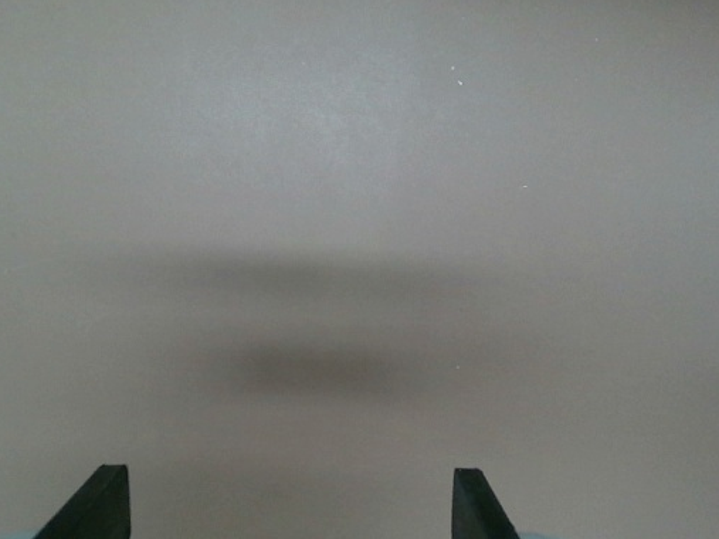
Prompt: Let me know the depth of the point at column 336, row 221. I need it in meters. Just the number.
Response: 0.453

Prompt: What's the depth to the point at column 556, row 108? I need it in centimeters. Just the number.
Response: 45.1

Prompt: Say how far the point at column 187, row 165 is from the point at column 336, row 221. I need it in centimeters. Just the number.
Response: 12.9

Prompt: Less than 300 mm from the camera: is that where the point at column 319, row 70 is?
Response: no

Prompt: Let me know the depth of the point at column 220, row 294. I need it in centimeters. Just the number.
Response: 45.5

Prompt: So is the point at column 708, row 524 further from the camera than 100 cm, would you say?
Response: no

